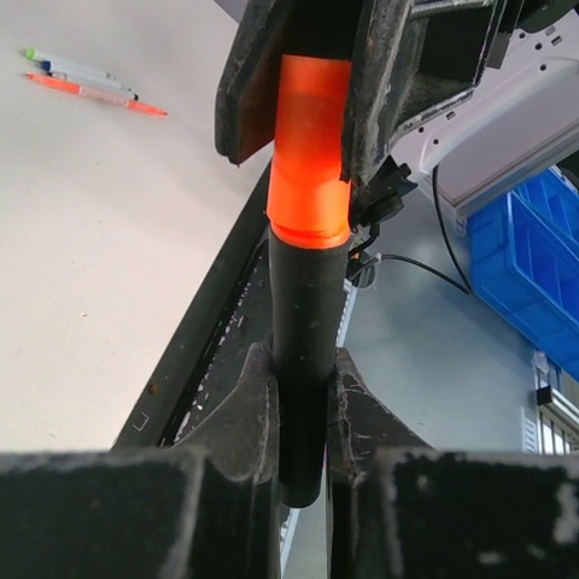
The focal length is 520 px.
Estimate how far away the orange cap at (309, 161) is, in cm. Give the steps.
True span ~ 3.3 cm
Opposite edges: (307, 247), (312, 58)
Span in the image = sqrt((312 - 307)**2 + (247 - 58)**2) = 189 px
Depth = focal length * true span / span in the image = 520 * 3.3 / 189 = 9.1 cm
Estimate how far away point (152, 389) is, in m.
0.418
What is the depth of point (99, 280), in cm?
43.0
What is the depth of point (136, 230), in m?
0.474
